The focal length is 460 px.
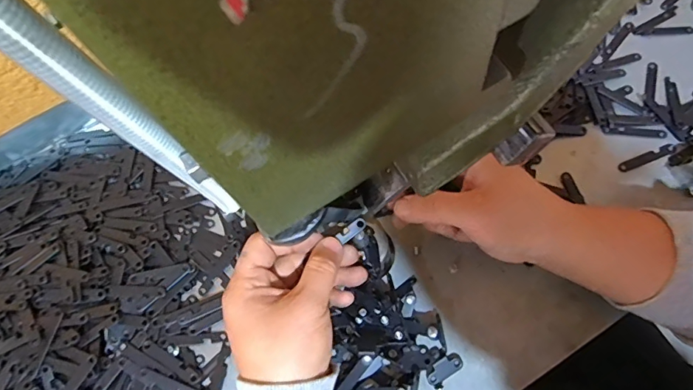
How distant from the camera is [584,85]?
39.5 cm

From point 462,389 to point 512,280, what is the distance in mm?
92

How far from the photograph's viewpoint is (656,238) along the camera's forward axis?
0.278 m

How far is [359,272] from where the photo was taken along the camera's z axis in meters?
0.314

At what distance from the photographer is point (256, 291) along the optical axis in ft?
0.929

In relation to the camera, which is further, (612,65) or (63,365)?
(612,65)

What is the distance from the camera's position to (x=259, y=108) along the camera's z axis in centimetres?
9.0

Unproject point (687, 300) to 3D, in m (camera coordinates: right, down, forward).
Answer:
(0.214, 0.066, 0.274)

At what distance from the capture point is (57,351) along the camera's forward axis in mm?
357

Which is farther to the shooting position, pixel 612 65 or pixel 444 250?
pixel 612 65

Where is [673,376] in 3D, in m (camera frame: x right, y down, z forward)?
(0.293, 0.163, 0.392)

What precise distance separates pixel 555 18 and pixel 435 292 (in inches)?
9.83

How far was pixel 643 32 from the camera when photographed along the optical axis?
41.5cm

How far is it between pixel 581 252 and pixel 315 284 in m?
0.170

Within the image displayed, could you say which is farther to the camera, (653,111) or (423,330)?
(653,111)

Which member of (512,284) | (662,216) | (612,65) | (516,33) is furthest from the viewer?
(612,65)

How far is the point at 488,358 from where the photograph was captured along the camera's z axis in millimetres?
336

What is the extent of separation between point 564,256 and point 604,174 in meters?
0.132

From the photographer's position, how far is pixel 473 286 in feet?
1.170

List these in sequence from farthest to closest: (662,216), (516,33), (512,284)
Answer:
(512,284) > (662,216) > (516,33)

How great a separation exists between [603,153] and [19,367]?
49.9cm

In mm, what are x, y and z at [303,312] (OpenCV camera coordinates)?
(-25, 69, 269)

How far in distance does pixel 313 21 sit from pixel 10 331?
401 millimetres
